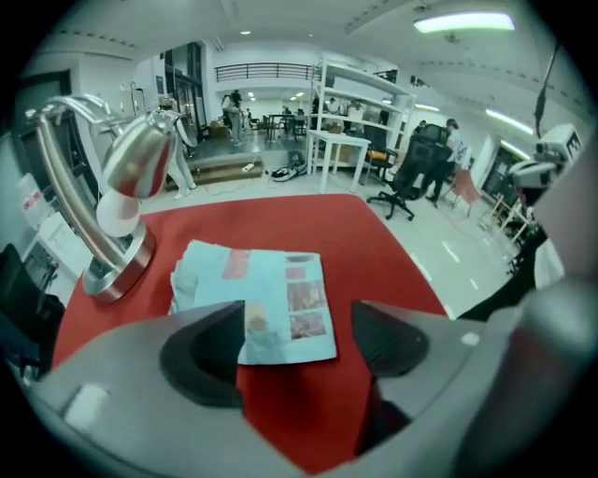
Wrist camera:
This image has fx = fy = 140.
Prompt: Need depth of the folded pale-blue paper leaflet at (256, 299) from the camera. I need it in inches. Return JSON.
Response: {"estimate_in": 4.6}

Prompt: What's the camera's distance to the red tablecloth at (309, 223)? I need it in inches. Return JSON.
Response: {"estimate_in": 8.3}

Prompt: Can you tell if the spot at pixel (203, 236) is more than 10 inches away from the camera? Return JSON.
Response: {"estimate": false}

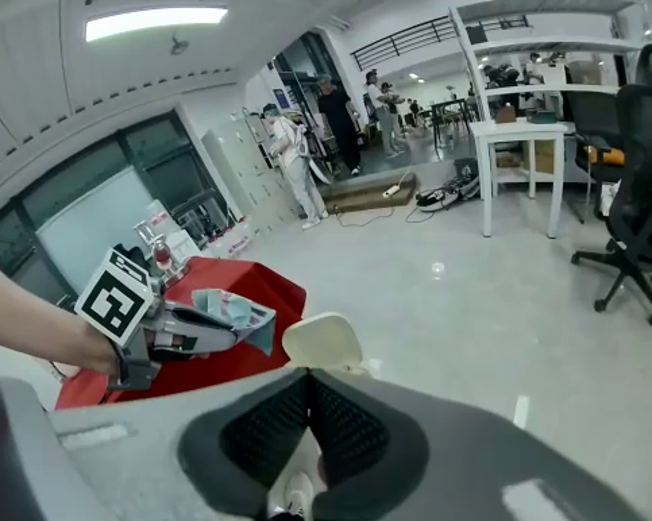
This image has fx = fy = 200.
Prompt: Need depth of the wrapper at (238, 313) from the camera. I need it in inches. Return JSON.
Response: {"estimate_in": 11.2}

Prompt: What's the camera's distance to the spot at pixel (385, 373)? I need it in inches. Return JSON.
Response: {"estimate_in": 34.9}

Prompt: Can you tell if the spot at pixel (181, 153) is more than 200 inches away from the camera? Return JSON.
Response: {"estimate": false}

